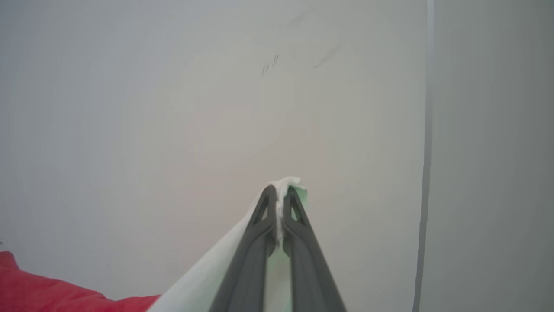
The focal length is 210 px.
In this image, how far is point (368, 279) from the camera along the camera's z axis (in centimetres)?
32.4

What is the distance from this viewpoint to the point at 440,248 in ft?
1.10
